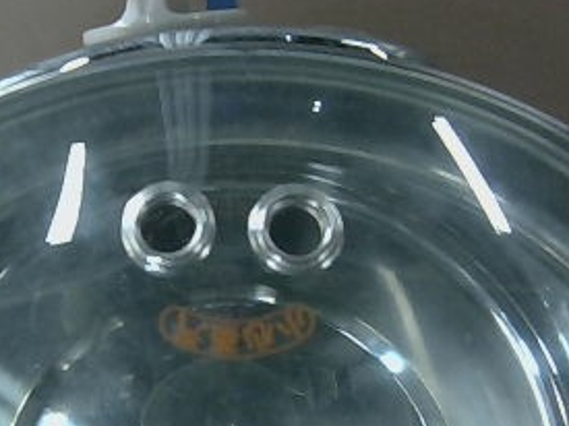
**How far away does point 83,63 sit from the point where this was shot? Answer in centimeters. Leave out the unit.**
18.1

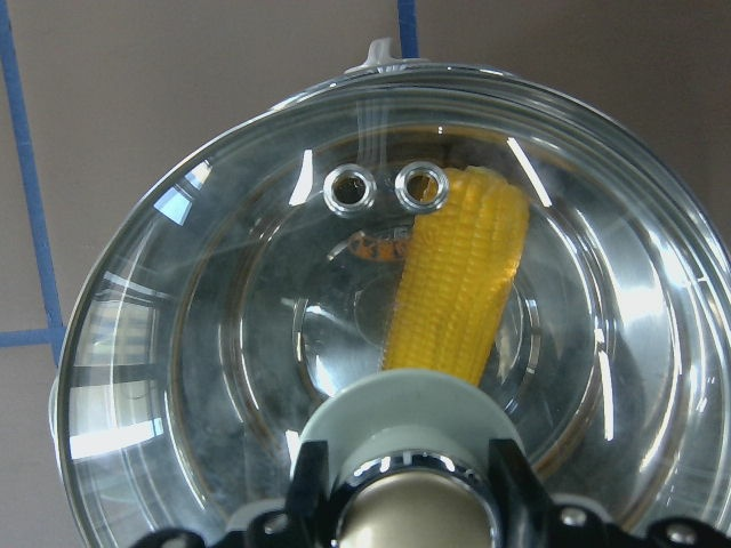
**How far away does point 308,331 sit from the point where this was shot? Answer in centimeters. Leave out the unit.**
29.1

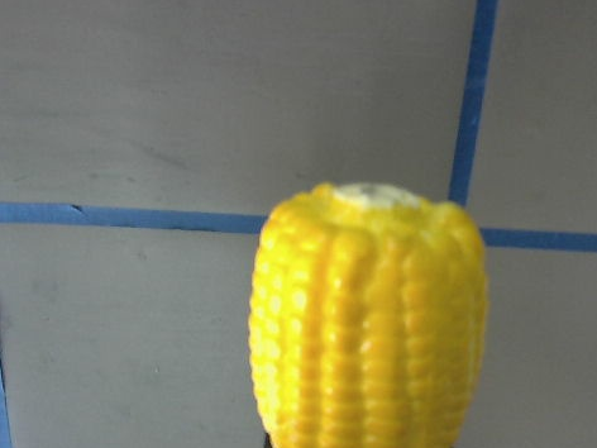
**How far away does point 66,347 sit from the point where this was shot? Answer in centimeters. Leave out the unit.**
31.4

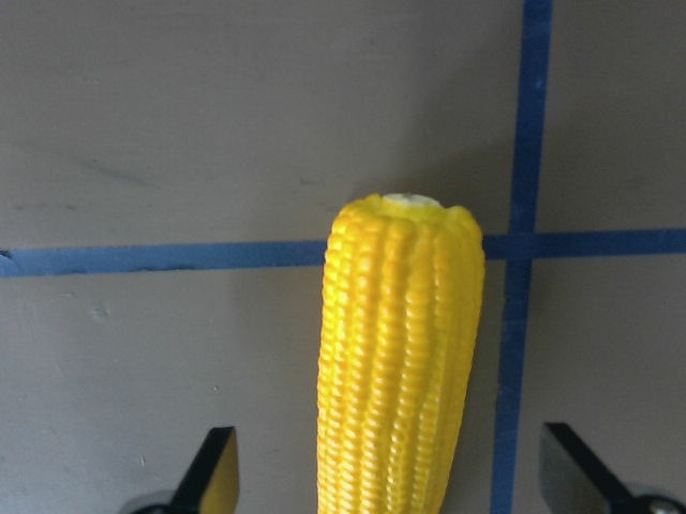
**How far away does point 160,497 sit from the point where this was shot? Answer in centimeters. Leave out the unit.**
20.9

